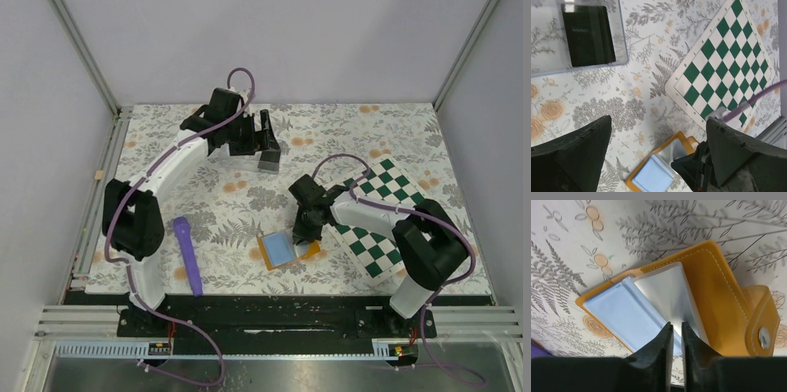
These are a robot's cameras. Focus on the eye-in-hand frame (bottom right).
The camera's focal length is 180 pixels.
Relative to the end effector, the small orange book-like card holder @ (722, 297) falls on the right.
